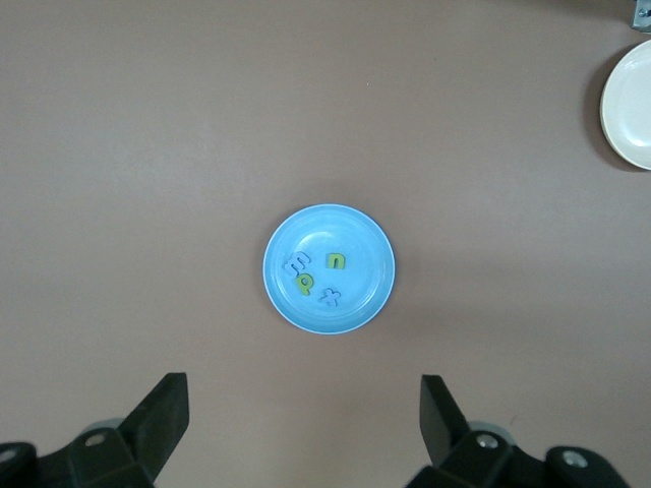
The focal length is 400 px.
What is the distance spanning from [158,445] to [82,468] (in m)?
0.035

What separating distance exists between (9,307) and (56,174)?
221mm

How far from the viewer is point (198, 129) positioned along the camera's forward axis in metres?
0.597

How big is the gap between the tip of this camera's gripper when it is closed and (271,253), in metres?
0.446

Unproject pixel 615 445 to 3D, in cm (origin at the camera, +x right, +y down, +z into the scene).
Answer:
(49.4, 34.0, 67.4)

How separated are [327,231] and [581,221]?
16.31 inches

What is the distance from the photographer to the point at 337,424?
0.648 meters

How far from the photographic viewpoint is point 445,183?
0.620 metres

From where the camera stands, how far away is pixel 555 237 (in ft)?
2.087

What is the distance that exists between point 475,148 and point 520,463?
58.7 cm

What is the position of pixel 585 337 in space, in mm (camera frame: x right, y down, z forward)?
(429, 148, 653)

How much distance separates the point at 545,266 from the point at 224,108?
1.866 ft

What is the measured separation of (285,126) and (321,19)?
6.64 inches

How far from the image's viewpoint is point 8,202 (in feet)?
1.947

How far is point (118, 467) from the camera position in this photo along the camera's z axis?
91 millimetres

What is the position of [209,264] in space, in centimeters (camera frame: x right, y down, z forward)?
(-18.7, 2.6, 61.5)

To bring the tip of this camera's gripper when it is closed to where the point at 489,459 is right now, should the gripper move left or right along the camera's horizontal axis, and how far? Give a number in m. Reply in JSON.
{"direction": "right", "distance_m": 0.051}

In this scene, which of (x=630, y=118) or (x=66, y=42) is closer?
(x=66, y=42)

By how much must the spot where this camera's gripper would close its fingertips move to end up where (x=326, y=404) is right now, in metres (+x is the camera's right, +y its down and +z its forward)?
(0.006, 0.193, 0.480)

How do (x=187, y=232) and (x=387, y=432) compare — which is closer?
(x=187, y=232)

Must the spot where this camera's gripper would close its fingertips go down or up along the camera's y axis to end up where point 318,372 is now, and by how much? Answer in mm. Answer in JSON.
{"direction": "down", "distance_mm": 139}

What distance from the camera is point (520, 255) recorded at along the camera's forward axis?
2.087ft

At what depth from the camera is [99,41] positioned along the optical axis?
578 millimetres

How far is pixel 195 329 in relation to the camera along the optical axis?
62.4cm
